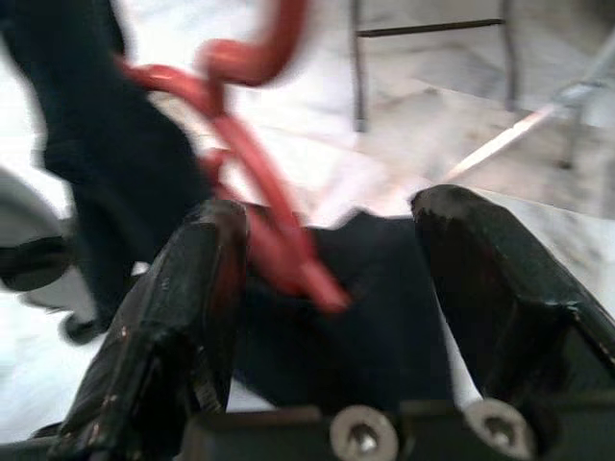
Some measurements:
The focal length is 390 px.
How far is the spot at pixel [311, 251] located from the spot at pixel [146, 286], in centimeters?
5.8 cm.

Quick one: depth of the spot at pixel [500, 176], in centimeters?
98.6 cm.

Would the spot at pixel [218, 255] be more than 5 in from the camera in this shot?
No.

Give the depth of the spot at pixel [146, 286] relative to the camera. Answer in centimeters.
6.1 cm.

